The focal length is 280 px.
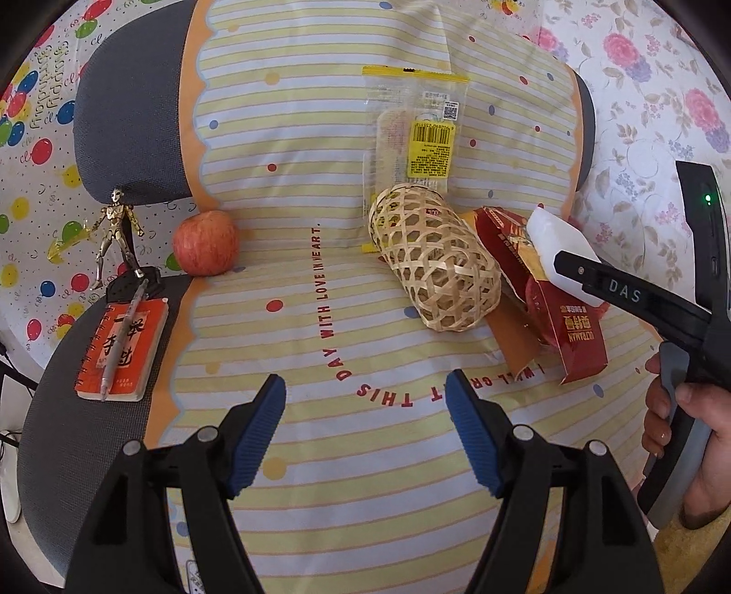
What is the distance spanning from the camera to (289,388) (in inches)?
6.91

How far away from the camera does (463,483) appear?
0.127 m

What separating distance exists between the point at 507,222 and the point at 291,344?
23.9 cm

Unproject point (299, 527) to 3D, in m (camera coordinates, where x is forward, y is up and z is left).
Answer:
(0.111, -0.114, 0.034)

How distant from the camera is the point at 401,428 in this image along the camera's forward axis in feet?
0.507

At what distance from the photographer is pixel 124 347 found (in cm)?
16.9

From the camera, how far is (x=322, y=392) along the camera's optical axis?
173 mm

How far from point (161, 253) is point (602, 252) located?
39.66 inches

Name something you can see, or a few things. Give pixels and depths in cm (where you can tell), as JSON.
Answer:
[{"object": "gold figurine", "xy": [113, 234]}, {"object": "torn red Ultraman box", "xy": [562, 310], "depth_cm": 19.0}, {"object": "woven bamboo basket", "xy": [434, 255], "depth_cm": 18.3}, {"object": "orange notebook", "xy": [127, 354], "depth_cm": 16.4}, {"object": "apple", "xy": [206, 242], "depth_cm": 23.8}]

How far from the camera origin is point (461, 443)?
142 millimetres

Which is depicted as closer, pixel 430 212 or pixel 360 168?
pixel 430 212

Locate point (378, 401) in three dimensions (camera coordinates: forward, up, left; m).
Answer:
(0.168, -0.058, -0.009)

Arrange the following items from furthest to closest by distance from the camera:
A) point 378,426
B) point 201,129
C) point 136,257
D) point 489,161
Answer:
1. point 136,257
2. point 489,161
3. point 201,129
4. point 378,426

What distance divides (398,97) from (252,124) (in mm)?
144

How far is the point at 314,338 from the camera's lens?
20.7 cm

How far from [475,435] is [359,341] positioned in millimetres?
131

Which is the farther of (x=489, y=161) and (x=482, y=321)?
(x=489, y=161)

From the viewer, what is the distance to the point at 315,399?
0.170 m
